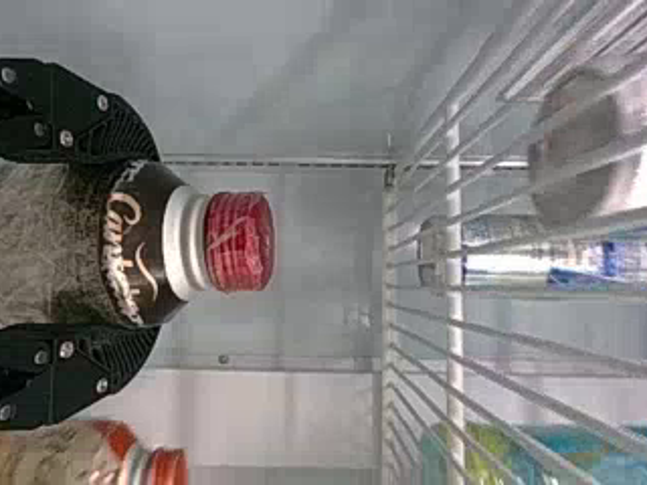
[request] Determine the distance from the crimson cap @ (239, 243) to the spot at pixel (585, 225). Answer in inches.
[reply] 3.9 inches or so.
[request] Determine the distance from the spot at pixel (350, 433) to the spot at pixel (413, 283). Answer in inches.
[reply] 5.7 inches or so.
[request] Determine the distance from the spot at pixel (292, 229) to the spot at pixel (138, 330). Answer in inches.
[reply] 10.4 inches or so.
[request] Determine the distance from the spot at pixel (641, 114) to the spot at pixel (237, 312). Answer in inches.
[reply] 13.9 inches or so.
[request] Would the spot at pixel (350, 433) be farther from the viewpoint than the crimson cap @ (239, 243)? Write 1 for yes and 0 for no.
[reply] 1
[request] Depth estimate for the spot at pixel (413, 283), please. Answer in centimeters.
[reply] Somewhere near 37.8 centimeters.
